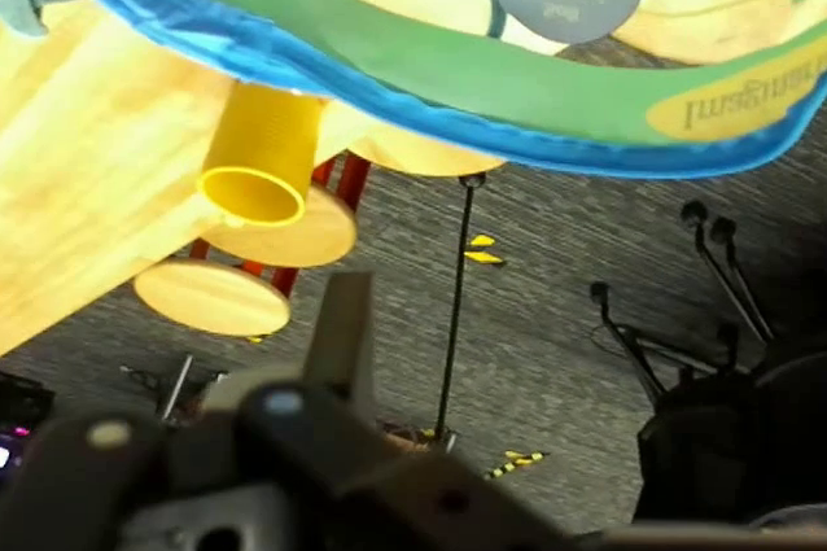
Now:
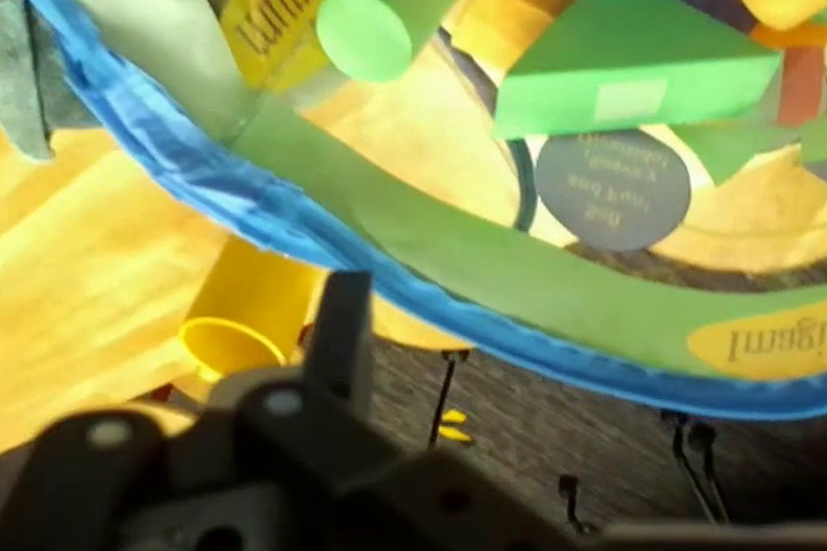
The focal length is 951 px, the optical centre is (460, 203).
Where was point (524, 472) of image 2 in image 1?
[557, 285]
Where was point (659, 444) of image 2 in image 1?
[681, 242]
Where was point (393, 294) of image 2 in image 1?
[370, 108]
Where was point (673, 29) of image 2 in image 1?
out of view
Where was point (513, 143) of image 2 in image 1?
out of view
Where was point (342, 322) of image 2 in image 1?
on the gripper
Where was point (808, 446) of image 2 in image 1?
out of view
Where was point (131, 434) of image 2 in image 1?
on the gripper
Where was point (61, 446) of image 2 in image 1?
on the gripper
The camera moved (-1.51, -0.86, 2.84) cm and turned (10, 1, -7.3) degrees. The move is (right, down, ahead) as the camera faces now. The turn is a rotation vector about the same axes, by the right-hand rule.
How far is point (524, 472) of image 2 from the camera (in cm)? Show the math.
Match in image 1: (557, 285)
Lens distortion: small
Without the rotation = (557, 285) rotated by (-10, -1, 7.3) degrees = (521, 467)
Disparity in y = 467 − 472 = -5 px, too small to triangulate
Estimated depth ≈ 344.1 cm
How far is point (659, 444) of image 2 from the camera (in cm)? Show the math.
Match in image 1: (681, 242)
Lens distortion: small
Without the rotation = (681, 242) rotated by (-10, -1, 7.3) degrees = (651, 438)
Disparity in x = 651 − 659 = -8 px, too small to triangulate
Estimated depth ≈ 308.6 cm
